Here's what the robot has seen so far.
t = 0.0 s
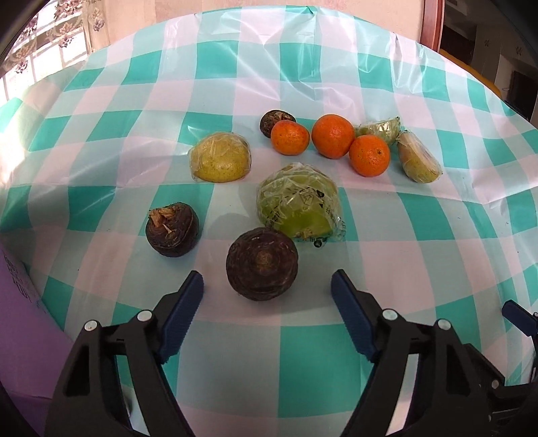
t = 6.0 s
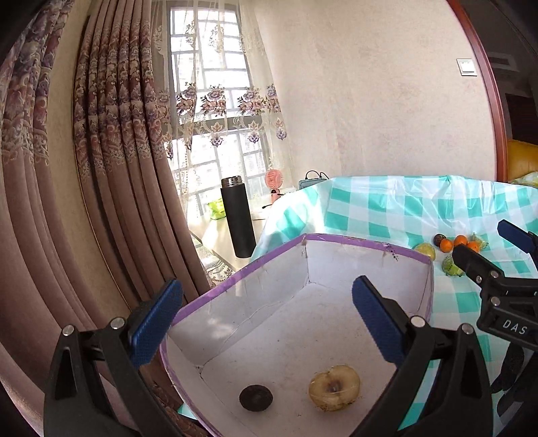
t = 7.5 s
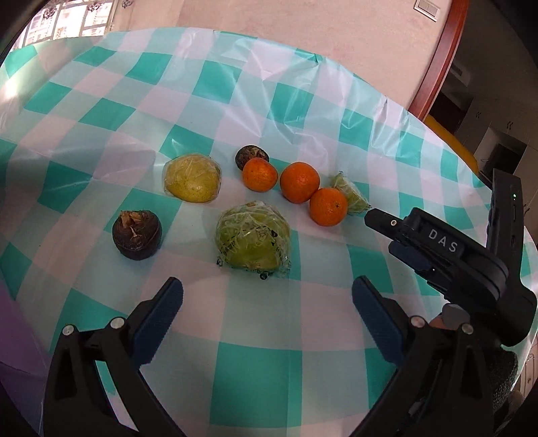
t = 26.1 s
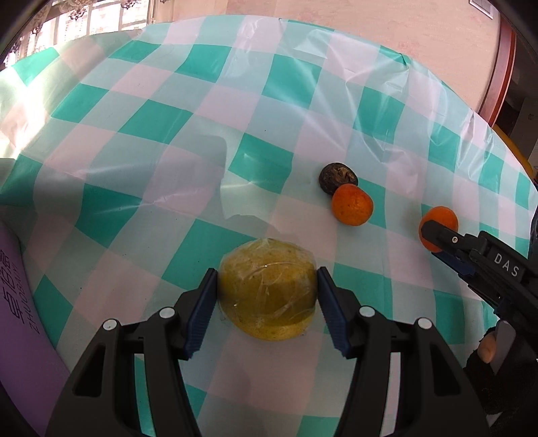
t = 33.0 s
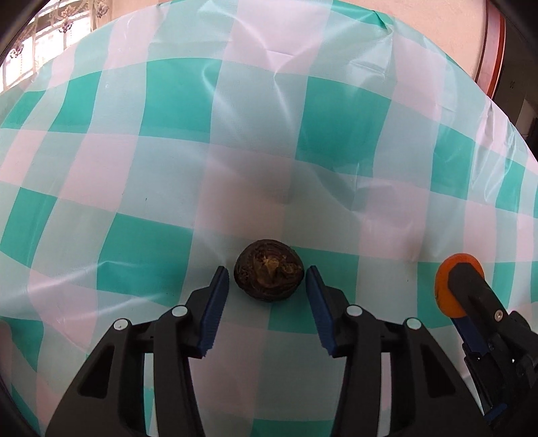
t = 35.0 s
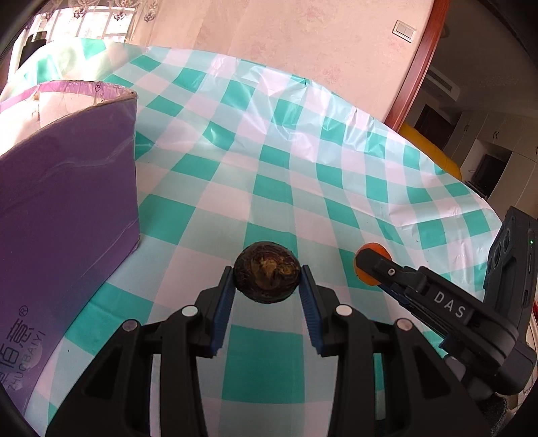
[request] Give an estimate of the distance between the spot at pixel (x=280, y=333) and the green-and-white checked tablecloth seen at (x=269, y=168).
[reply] ~26.2 cm
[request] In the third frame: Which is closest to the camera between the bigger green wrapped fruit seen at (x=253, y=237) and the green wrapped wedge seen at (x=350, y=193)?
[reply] The bigger green wrapped fruit
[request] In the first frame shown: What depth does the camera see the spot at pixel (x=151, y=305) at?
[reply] ~11.0 cm
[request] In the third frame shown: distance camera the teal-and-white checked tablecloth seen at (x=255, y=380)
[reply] ~9.9 cm
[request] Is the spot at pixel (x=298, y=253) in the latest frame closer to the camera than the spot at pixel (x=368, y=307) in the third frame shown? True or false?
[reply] False
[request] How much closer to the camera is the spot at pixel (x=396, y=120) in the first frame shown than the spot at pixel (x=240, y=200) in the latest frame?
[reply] 7.6 cm
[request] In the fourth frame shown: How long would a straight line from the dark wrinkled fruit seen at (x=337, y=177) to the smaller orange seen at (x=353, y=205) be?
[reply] ~4.2 cm
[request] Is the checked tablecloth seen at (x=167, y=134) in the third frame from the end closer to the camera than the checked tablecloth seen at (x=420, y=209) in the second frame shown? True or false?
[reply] True
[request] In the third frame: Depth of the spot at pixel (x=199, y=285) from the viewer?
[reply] ~13.3 cm
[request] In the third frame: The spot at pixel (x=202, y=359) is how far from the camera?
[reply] ~9.9 cm
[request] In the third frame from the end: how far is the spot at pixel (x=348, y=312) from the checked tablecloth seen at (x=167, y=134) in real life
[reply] ~18.4 cm
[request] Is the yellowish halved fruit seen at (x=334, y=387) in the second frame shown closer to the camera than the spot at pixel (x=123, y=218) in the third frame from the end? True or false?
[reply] False
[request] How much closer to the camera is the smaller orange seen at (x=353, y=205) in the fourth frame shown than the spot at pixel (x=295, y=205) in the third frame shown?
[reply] 6.9 cm
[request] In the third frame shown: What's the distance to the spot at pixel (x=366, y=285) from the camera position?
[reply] ~9.1 cm
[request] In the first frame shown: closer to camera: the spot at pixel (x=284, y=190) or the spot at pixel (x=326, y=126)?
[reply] The spot at pixel (x=284, y=190)
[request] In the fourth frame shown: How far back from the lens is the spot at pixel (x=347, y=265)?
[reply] ~15.2 cm
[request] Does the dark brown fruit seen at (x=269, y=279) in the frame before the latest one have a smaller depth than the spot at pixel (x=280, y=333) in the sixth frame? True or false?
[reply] True
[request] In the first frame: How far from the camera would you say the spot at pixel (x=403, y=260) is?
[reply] ~12.8 cm
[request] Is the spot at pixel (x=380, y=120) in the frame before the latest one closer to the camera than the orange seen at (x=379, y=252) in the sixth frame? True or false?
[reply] True
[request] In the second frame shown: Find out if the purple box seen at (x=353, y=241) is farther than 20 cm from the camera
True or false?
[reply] True
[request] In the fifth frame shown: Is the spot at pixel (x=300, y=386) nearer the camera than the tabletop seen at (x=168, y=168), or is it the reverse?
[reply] The spot at pixel (x=300, y=386)
